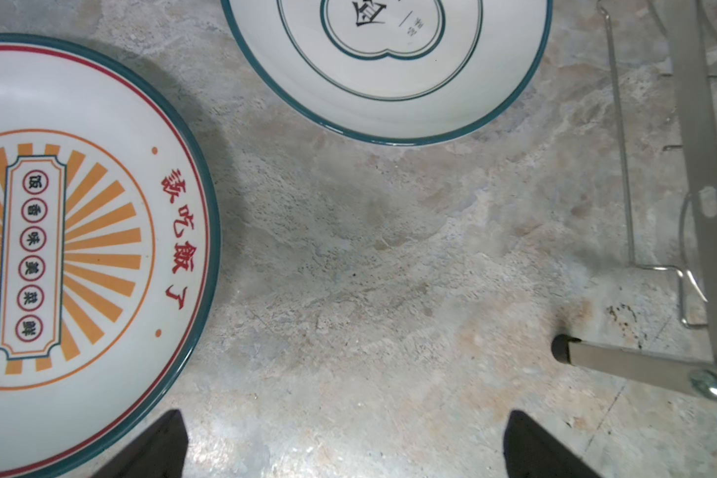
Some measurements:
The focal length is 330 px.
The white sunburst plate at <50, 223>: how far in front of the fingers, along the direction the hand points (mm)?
101 mm along the approach axis.

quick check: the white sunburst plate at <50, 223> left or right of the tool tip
Left, I think.

